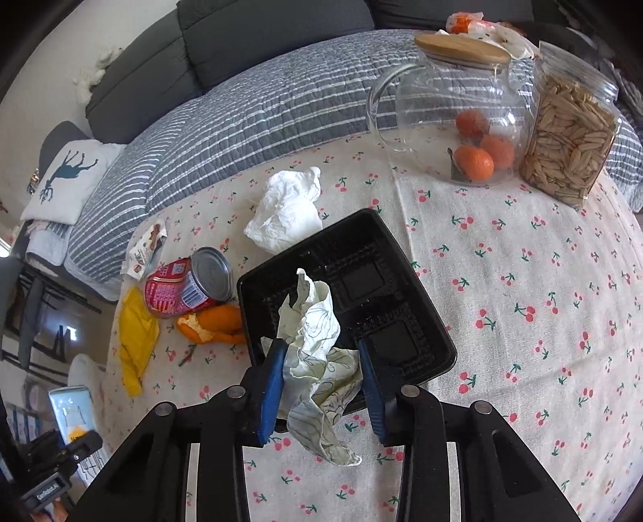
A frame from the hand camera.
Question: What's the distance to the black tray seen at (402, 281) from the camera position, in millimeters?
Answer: The depth is 139 mm.

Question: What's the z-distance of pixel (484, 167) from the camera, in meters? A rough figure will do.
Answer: Pixel (484, 167) sits about 0.16 m away.

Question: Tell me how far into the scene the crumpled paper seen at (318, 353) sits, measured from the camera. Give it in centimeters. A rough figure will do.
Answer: Its depth is about 11 cm.

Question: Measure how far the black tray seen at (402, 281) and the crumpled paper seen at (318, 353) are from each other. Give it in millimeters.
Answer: Just about 65 mm.

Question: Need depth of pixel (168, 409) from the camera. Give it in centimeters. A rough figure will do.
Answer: 6 cm, roughly.

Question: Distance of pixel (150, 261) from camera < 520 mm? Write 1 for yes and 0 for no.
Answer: 1

